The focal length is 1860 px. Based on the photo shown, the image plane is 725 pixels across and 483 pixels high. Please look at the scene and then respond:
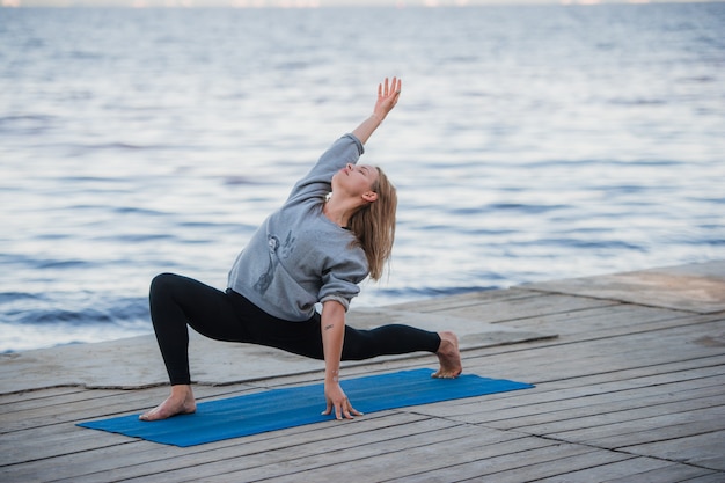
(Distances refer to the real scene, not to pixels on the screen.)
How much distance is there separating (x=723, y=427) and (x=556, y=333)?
8.99ft

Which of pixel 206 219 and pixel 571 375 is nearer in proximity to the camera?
pixel 571 375

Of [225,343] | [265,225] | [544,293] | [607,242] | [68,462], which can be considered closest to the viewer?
[68,462]

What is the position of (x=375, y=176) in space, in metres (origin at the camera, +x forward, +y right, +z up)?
(6.75, 0.05, 0.23)

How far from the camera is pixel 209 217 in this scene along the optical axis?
23230 millimetres

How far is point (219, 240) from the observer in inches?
806

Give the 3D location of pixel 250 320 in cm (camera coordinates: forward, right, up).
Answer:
(679, -41, -29)

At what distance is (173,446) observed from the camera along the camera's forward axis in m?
6.04

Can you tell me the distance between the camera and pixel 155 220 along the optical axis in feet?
75.1

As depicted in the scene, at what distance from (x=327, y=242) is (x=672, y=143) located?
1208 inches

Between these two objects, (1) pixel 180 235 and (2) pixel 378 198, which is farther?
(1) pixel 180 235

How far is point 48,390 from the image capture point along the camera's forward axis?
7363 mm

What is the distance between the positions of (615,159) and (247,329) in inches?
1036

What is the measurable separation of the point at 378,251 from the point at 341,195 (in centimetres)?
25

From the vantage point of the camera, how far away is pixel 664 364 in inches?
311

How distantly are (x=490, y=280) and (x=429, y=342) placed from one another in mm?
9365

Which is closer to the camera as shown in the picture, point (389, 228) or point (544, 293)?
point (389, 228)

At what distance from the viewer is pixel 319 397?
23.3 feet

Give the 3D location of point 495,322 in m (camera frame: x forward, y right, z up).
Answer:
(9.58, 0.68, -0.42)

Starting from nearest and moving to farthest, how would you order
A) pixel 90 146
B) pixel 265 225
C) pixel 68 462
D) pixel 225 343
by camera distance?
pixel 68 462, pixel 265 225, pixel 225 343, pixel 90 146

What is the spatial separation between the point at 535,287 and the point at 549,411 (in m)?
4.31

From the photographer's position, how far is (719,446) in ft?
19.6

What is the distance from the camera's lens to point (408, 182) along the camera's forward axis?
28704mm
